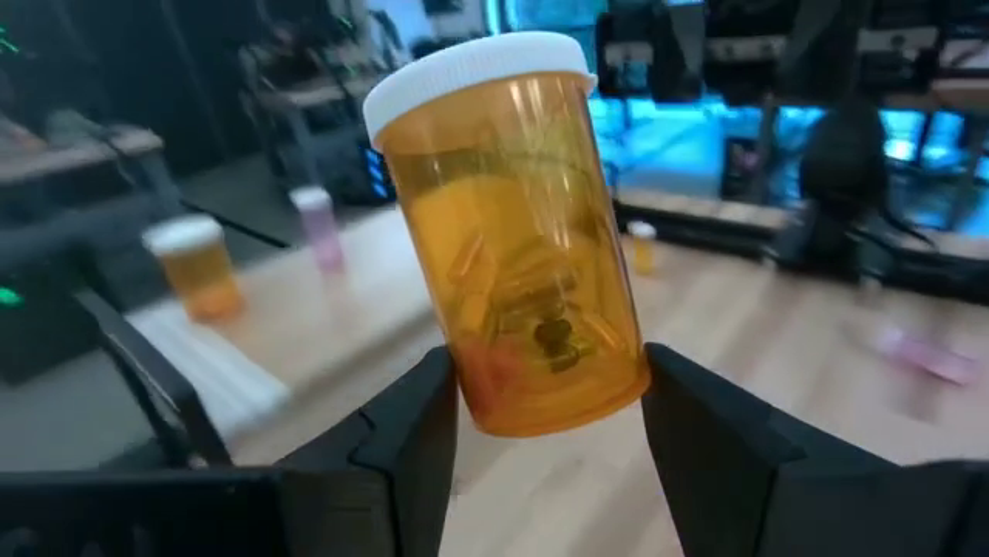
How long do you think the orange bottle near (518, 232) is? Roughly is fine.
3 inches
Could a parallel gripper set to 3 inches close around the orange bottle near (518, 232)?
Yes
